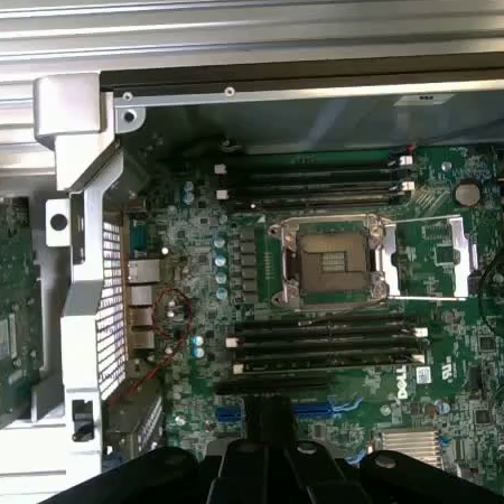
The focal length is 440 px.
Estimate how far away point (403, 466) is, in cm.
9.5
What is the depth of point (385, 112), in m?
0.27
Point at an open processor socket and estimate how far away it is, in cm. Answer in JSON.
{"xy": [330, 260], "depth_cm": 35.7}
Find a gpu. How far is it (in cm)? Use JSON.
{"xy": [12, 304], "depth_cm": 31.8}
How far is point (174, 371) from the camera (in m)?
0.36
